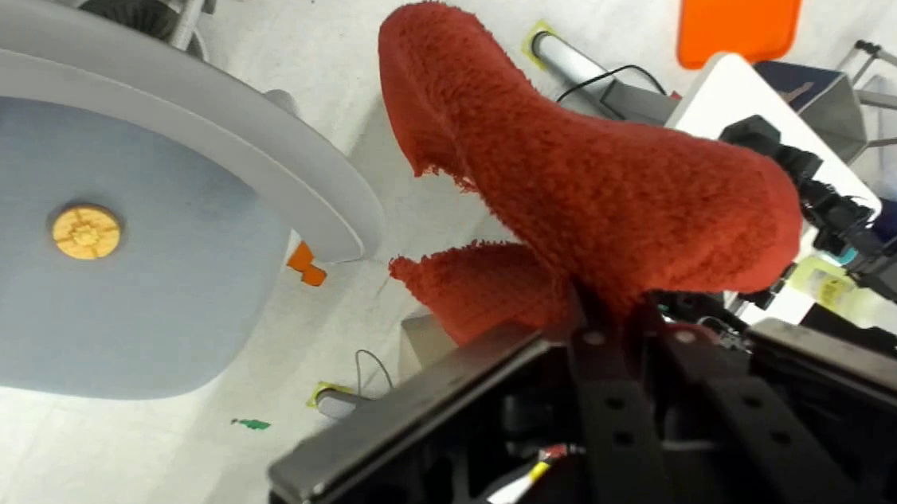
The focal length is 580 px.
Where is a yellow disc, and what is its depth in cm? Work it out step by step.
Pixel: (87, 232)
Edge pixels: (84, 259), (88, 203)
Span in pixels = √((88 − 84)² + (259 − 203)²) = 56 px
Physical span ≈ 7.6 cm
Depth = focal length × physical span / span in pixels = 580 × 7.6 / 56 = 78.7 cm
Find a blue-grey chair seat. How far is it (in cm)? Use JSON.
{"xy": [160, 317], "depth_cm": 85.0}
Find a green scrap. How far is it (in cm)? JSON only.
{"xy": [252, 423], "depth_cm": 148.9}
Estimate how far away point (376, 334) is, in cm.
151.3
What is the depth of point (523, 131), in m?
0.167
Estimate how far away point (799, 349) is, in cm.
12.3
